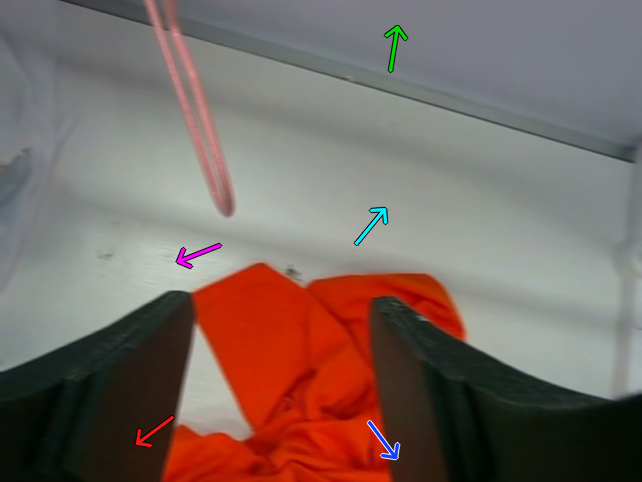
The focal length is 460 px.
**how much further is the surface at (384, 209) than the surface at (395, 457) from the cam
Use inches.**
Just about 17.2 inches.

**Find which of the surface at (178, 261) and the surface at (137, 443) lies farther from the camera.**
Farther: the surface at (178, 261)

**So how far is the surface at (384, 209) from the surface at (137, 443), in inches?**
Roughly 18.7 inches.

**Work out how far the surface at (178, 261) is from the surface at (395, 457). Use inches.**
16.0 inches or so.

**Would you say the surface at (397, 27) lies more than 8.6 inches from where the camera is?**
yes

